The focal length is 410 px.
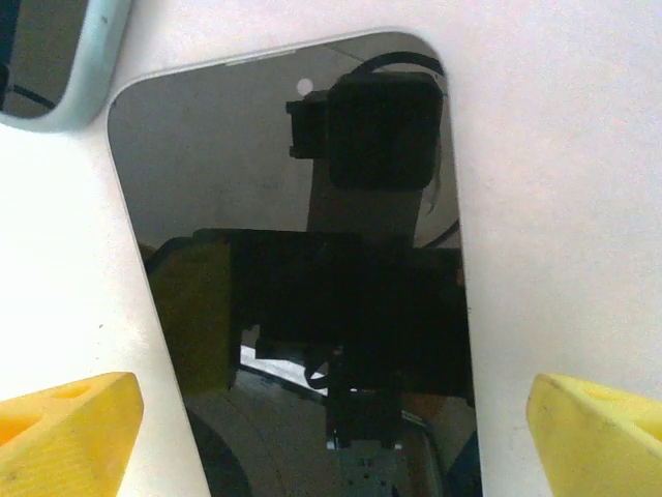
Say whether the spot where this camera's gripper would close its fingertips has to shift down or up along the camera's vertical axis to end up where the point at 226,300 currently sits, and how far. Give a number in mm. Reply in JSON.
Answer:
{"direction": "up", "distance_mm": 21}

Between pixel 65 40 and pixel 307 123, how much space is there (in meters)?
0.051

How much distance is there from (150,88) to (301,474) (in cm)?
10.7

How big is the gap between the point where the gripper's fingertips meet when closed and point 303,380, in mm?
14

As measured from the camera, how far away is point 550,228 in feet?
0.308

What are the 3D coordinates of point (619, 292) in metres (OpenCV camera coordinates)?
(0.069, 0.010, 0.096)

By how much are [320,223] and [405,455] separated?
0.219ft

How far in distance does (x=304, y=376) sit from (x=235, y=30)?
84 millimetres

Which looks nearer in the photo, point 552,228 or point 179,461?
point 552,228

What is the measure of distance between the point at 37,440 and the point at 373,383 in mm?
71

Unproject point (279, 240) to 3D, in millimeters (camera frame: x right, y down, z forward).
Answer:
(-12, -2, 98)

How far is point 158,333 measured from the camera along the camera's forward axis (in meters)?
0.106

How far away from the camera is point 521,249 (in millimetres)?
95

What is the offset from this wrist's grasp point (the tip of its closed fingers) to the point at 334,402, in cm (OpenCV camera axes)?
(0.0, 0.7, 1.3)

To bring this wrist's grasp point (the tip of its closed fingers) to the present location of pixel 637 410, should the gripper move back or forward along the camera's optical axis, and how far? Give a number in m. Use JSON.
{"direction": "back", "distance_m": 0.021}

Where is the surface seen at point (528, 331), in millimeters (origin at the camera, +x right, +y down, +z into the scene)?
(49, 21, 100)

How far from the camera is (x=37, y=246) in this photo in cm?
10.2

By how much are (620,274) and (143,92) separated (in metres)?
0.119

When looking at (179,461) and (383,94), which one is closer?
(383,94)

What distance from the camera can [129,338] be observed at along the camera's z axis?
0.350 feet

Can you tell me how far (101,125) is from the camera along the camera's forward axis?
9.4cm

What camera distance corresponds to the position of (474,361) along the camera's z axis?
0.336 feet

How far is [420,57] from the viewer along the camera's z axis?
87mm

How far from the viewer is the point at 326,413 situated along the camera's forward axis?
107mm

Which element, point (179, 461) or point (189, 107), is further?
point (179, 461)
